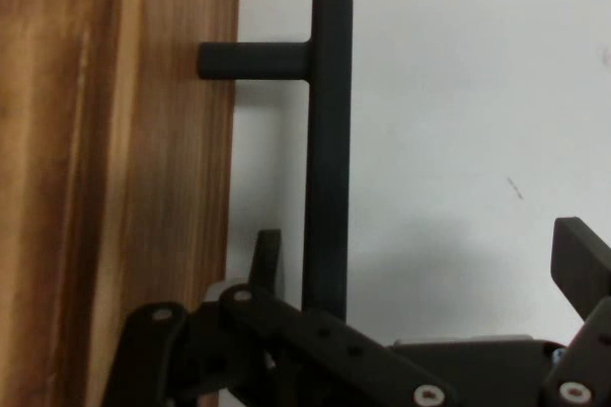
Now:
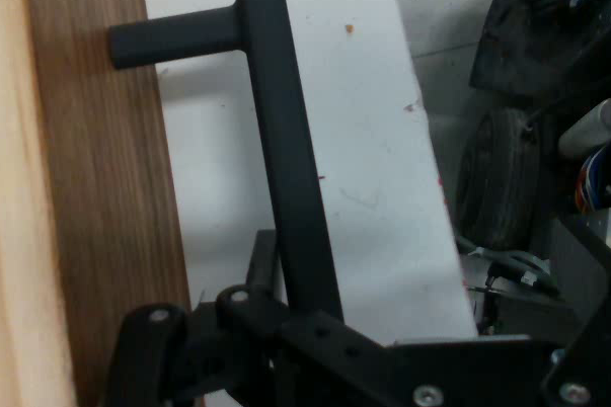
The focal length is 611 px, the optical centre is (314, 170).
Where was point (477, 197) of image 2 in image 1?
out of view
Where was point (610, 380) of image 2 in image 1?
on the gripper
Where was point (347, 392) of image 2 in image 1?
on the gripper
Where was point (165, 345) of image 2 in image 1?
on the gripper
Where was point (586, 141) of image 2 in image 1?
out of view
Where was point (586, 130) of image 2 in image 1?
out of view
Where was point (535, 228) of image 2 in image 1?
out of view
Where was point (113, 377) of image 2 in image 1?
on the gripper
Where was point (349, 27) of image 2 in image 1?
out of view
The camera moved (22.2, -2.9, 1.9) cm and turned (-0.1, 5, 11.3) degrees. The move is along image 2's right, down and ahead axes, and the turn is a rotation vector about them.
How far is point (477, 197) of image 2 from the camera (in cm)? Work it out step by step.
Same point in image 1: out of view, so can't triangulate
Depth by eye ≈ 61.1 cm
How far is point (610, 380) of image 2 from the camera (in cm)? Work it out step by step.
Same point in image 1: it moves with the camera, so can't triangulate
Depth by eye ≈ 9.4 cm
